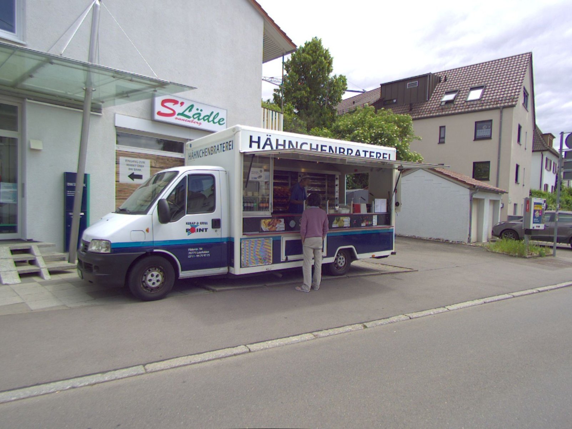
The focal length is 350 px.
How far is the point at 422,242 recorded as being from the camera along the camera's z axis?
47.3ft

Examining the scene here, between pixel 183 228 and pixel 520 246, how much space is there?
11.8m

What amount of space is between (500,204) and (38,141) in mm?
26471

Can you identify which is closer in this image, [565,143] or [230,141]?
[230,141]

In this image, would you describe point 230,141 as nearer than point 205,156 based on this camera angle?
Yes

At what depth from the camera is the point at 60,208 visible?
25.7 feet

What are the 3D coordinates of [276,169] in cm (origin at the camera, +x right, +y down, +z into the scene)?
(-24, -109, 889)

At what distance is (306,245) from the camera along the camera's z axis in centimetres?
635

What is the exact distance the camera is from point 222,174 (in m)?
5.97

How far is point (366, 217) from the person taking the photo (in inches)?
317

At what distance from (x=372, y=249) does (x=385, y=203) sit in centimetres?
115

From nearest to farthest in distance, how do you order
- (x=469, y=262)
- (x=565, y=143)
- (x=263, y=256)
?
(x=263, y=256), (x=469, y=262), (x=565, y=143)

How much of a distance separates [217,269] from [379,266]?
14.6 ft

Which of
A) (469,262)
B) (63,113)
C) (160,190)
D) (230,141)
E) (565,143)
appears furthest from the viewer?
(565,143)

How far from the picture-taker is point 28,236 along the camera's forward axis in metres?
7.42

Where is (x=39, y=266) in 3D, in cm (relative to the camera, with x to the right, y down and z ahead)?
(-452, 92, 625)

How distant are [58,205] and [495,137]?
2658 centimetres

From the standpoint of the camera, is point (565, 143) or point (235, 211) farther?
point (565, 143)

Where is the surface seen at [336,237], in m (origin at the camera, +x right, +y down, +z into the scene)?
(1.02, 0.47, 7.29)

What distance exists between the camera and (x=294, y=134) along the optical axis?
6.53 m

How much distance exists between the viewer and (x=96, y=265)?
15.7 feet

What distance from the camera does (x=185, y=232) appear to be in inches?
215

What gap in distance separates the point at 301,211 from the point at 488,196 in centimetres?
1763
